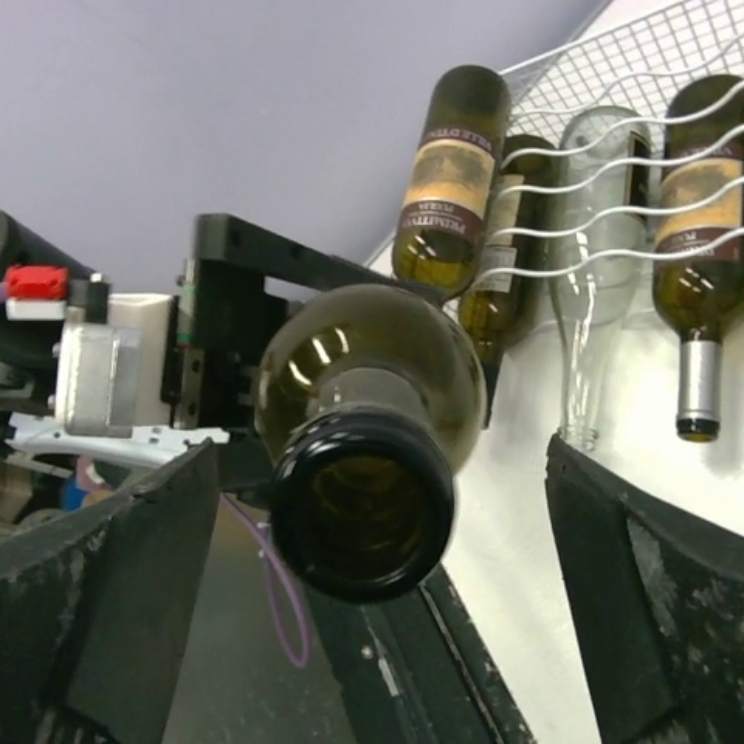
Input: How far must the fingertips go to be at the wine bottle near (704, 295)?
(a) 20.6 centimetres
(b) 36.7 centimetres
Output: (b) 36.7 centimetres
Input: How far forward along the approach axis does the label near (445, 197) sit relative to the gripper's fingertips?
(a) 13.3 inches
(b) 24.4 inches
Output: (a) 13.3 inches
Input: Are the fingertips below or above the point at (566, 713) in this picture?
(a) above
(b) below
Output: (a) above
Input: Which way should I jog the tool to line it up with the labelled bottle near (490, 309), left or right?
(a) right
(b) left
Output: (a) right
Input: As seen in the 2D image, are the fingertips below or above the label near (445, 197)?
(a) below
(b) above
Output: (a) below
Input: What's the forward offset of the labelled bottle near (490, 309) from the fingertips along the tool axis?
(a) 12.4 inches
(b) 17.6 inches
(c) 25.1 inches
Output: (a) 12.4 inches
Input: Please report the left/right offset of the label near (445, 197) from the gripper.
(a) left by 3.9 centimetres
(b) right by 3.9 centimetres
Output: (b) right by 3.9 centimetres
